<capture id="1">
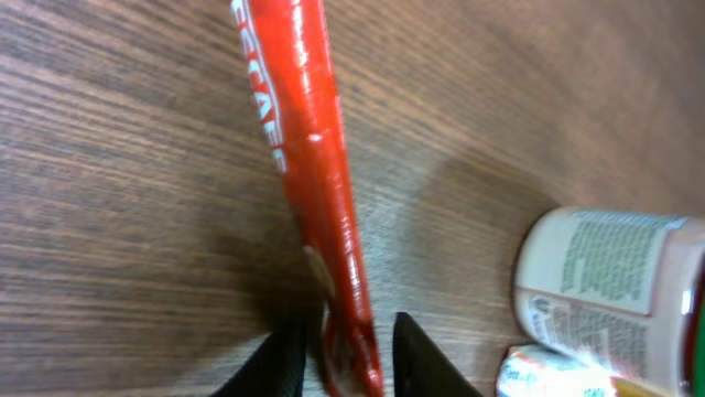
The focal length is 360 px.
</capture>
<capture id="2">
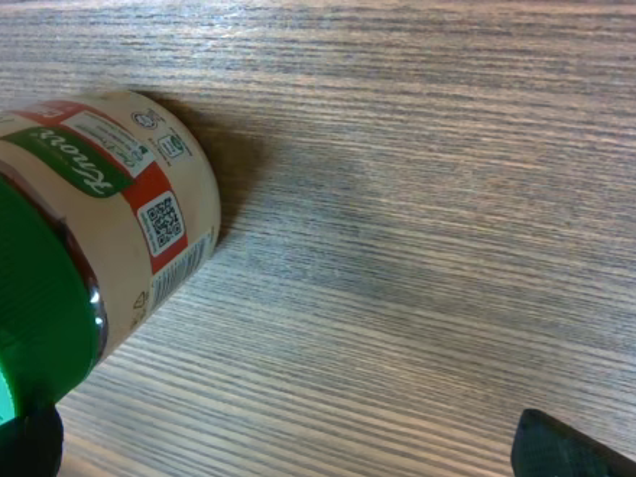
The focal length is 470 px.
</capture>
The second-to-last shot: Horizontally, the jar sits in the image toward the right.
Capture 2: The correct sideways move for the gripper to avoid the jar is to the right.
